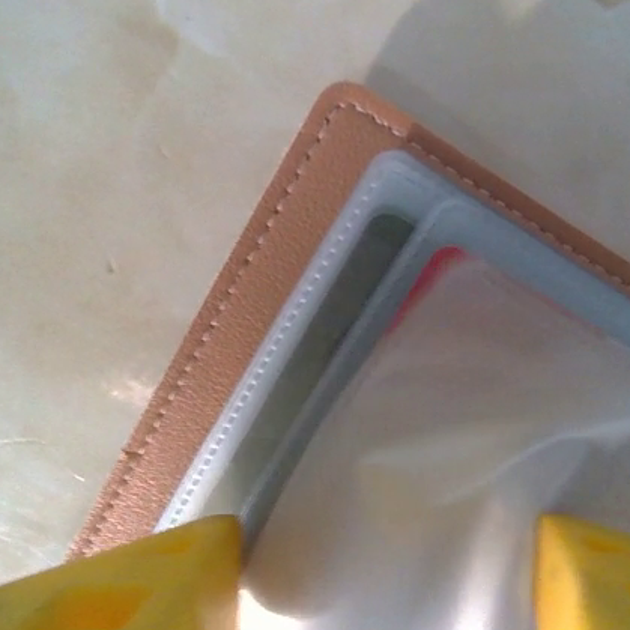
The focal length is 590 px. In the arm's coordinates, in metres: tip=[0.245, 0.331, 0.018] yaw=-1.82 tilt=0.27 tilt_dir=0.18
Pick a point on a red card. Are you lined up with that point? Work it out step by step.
Red card: at (430, 272)
Going straight down, the gripper lands at: (389, 545)
Offset right in the image ≈ 0.007 m
Offset up in the image ≈ 0.043 m
Image right, in the arm's axes = (cos(yaw), sin(yaw)) = (cos(-1.82), sin(-1.82)) = (-0.247, -0.969)
Image up, in the arm's axes = (-sin(yaw), cos(yaw)) = (0.969, -0.247)
Move = offset right × image right + offset up × image up = 0.007 × (-0.247, -0.969) + 0.043 × (0.969, -0.247) = (0.040, -0.017) m
Goal = tip + move = (0.245, 0.331) + (0.040, -0.017) = (0.285, 0.314) m
Length of the move = √(0.040² + (-0.017)²) = 0.043 m
Lined up (within 0.02 m)? 0.043 ≥ 0.02, so no
